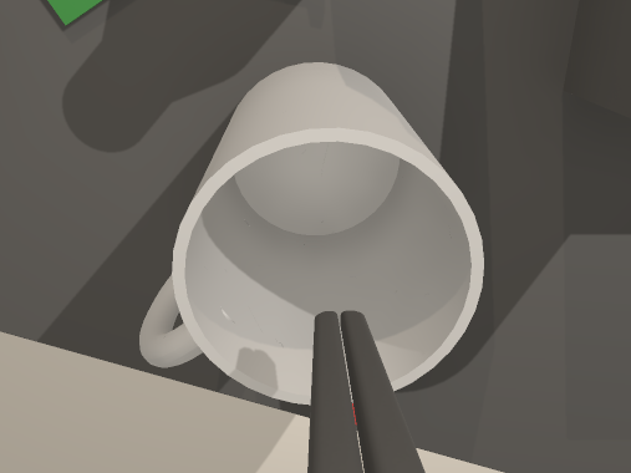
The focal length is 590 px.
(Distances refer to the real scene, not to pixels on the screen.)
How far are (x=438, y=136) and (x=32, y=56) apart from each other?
0.16 m

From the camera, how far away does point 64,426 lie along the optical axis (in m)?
1.45

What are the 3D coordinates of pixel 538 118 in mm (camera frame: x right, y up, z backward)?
(89, 47, -237)

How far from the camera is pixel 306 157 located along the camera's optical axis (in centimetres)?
23.6

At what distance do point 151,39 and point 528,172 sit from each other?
0.526 ft

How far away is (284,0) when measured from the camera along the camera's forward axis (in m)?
0.22

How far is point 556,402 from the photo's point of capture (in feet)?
0.97

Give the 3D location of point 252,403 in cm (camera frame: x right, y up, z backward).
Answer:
(-15.6, -41.1, -144.0)

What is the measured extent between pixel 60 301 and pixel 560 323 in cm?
23.1

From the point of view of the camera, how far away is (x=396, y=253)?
20.4 centimetres

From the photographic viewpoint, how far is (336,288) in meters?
0.21

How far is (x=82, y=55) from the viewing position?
0.22m

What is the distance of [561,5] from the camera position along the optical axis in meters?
0.22

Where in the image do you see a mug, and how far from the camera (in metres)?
(317, 239), 0.246 metres

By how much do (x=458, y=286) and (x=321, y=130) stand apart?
5.5 cm
